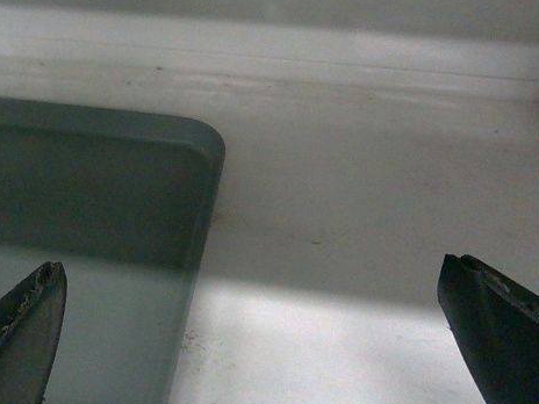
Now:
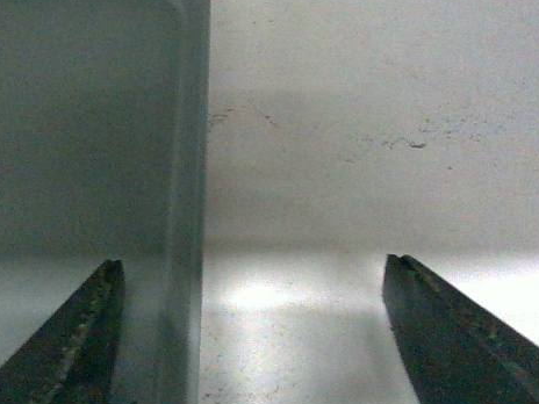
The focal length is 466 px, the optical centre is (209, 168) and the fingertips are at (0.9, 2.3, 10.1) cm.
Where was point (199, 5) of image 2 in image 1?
[219, 160]
